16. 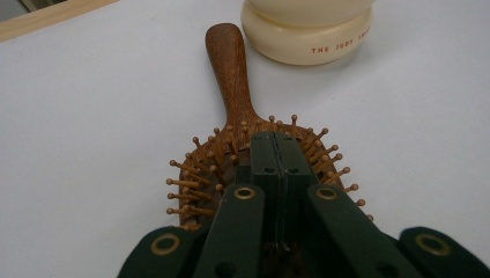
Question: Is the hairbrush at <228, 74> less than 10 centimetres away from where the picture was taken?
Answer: no

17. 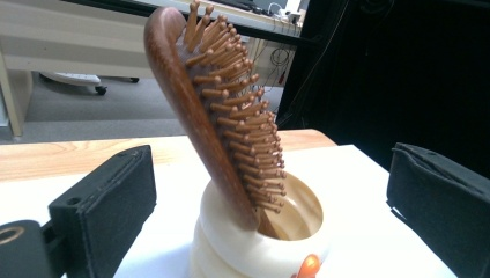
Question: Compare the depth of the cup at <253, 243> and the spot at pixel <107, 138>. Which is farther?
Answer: That's the spot at pixel <107, 138>.

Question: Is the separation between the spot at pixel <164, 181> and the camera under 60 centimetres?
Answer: yes

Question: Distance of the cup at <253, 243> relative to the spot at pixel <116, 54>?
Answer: Around 128.7 centimetres.

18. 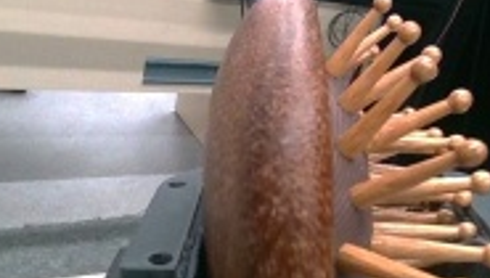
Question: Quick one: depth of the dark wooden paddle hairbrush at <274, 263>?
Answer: Its depth is about 6.9 centimetres.

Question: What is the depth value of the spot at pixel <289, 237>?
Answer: Looks like 6.9 centimetres.

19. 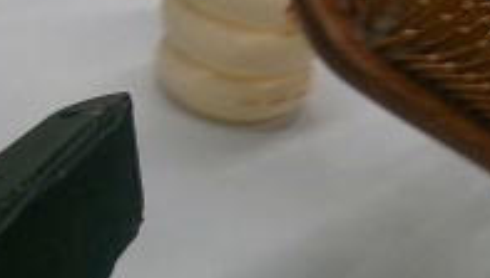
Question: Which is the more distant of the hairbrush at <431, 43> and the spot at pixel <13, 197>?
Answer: That would be the hairbrush at <431, 43>.

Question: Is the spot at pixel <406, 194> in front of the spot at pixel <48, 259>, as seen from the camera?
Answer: no

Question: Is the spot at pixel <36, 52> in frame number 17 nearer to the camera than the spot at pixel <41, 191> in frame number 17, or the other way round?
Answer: The spot at pixel <41, 191> in frame number 17, I think.

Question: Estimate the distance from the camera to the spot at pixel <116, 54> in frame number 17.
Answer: 118.5 centimetres.

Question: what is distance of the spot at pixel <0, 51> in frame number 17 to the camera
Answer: About 98.3 centimetres.

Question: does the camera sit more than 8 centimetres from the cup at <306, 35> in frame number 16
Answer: yes

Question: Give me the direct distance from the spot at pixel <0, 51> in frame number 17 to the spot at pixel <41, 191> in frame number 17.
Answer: Straight line: 112.5 centimetres.

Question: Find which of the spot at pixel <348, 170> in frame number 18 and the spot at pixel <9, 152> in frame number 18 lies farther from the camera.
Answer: The spot at pixel <9, 152> in frame number 18 sits farther back.

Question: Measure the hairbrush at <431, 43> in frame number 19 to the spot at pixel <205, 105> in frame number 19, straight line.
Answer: Around 17.9 centimetres, point to point.

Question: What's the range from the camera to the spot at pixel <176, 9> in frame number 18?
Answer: It's 137.8 centimetres away.

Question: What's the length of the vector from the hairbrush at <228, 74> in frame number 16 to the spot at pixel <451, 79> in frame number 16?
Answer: Best guess: 16.0 centimetres.

